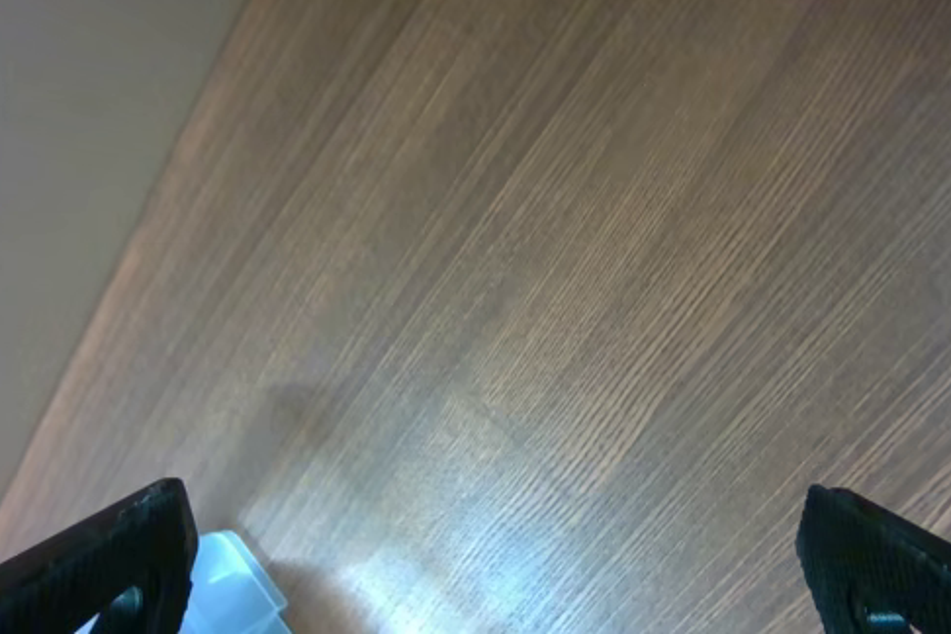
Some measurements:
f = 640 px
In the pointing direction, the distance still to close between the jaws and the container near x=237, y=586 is 20.7 centimetres.
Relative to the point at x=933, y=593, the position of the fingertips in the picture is higher.
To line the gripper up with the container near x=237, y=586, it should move 17.4 centimetres to the left and 26.8 centimetres down.
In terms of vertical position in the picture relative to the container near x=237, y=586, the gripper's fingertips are further up.
